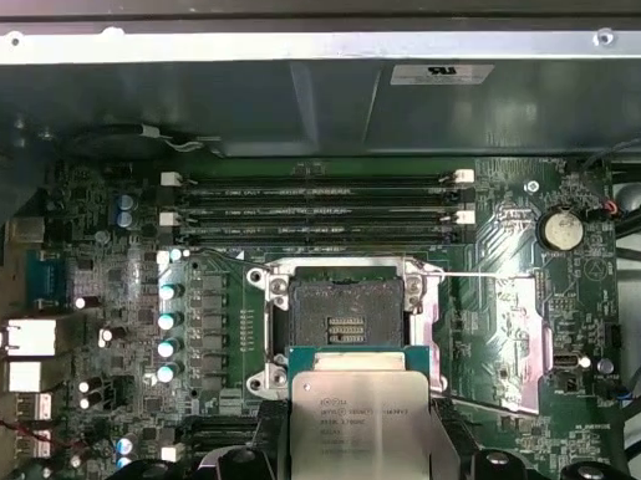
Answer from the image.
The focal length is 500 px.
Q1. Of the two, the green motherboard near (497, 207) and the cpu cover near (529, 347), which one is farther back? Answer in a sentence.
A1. Of the green motherboard near (497, 207) and the cpu cover near (529, 347), the one farther from the camera is the green motherboard.

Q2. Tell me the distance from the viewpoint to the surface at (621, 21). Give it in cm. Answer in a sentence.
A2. The surface at (621, 21) appears at a camera distance of 11.1 cm.

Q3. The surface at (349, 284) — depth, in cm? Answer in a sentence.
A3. The surface at (349, 284) is at a depth of 25.5 cm.

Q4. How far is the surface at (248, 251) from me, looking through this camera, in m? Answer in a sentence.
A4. The surface at (248, 251) sits 0.261 m from the camera.

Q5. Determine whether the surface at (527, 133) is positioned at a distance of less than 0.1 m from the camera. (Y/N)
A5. N

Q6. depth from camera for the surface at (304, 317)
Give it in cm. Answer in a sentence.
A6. The range from the camera to the surface at (304, 317) is 25.5 cm.

